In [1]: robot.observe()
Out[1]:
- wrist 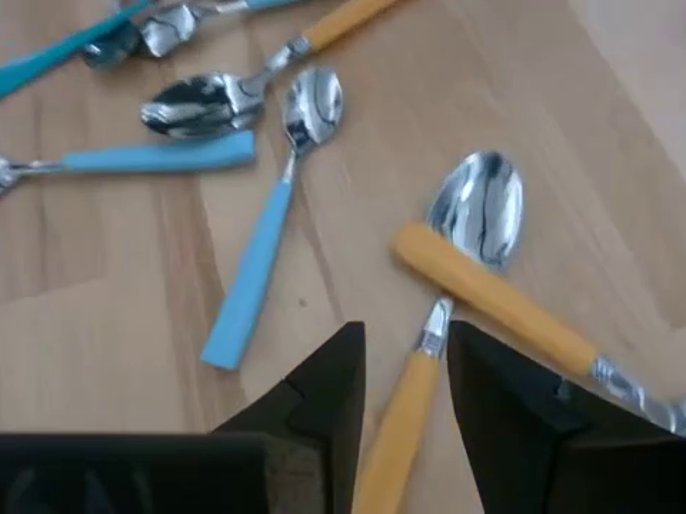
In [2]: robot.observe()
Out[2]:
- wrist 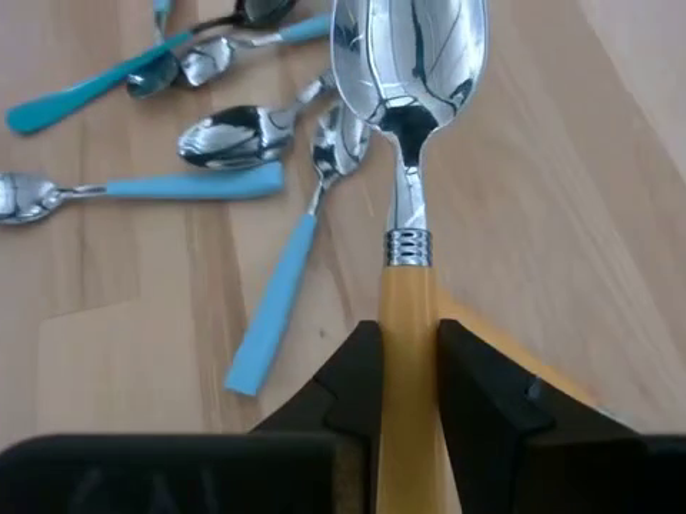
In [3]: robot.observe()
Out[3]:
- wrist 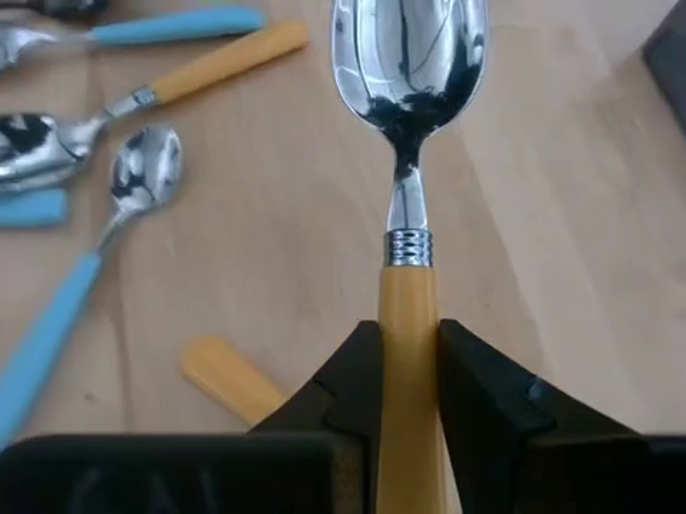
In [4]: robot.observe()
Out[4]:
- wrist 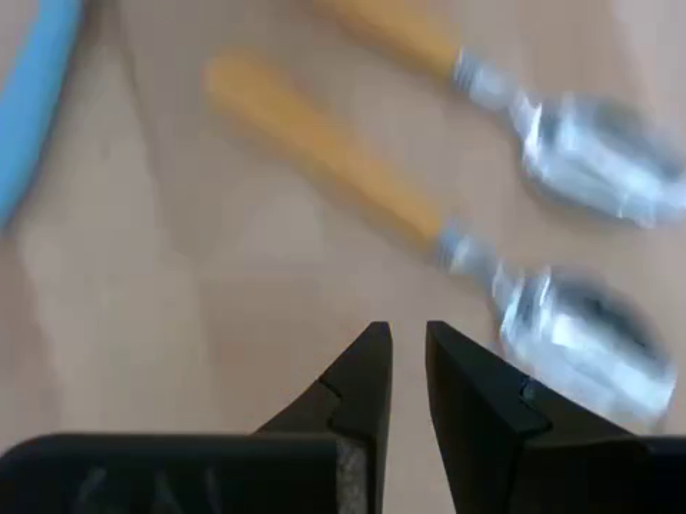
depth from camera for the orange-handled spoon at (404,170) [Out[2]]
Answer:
11.2cm
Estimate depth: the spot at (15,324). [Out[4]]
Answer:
14.6cm
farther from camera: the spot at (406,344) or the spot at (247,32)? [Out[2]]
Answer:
The spot at (247,32)
